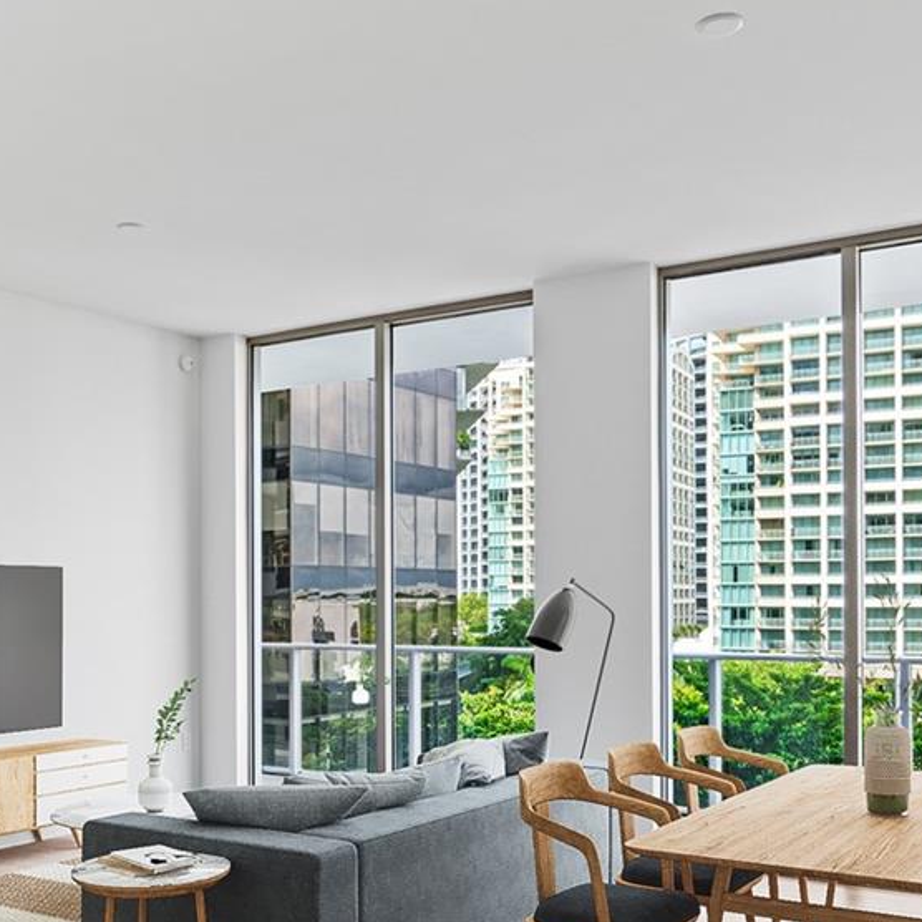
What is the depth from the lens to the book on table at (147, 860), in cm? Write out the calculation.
Opposite edges: (97, 860), (197, 860)
True size across the view ≈ 28.0 cm
Apparent size = 197 - 97 = 100 px
Focal length ≈ 1280 px
Depth = focal length * true size / apparent size = 1280 * 28.0 / 100 = 358.4 cm
